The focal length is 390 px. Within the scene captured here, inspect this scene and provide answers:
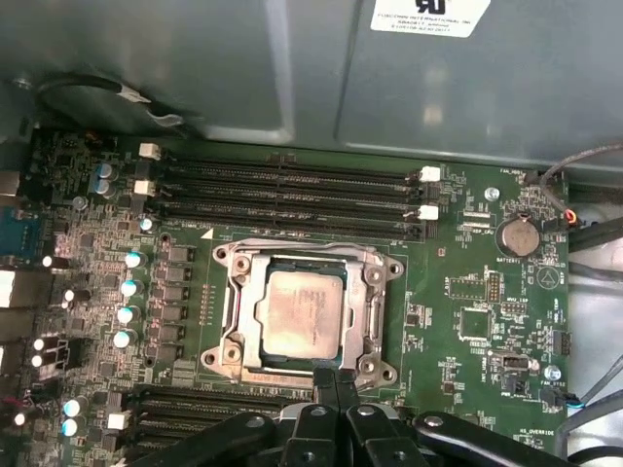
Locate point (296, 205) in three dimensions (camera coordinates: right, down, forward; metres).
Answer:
(-0.007, -0.017, 0.210)

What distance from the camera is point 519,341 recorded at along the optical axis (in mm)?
206

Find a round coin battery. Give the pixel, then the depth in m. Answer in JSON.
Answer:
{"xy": [518, 236], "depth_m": 0.206}

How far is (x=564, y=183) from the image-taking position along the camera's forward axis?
0.709 ft

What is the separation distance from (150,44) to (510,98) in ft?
0.455

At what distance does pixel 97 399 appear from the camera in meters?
0.199

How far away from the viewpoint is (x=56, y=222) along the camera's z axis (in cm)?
21.0

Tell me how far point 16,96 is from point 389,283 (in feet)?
0.647

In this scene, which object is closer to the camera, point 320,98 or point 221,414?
point 320,98

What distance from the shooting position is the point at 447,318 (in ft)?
0.677

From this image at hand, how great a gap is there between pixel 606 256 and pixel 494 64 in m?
0.166

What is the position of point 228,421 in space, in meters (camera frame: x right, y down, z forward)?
(-0.022, 0.049, 0.103)

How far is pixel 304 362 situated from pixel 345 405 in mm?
80

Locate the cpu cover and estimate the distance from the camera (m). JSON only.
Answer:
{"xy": [244, 315], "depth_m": 0.200}

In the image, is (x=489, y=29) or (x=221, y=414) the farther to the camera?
(x=221, y=414)

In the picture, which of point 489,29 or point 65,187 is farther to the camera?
point 65,187

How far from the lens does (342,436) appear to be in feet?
0.359

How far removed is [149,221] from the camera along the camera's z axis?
20.3cm

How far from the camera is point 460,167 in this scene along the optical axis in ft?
0.712
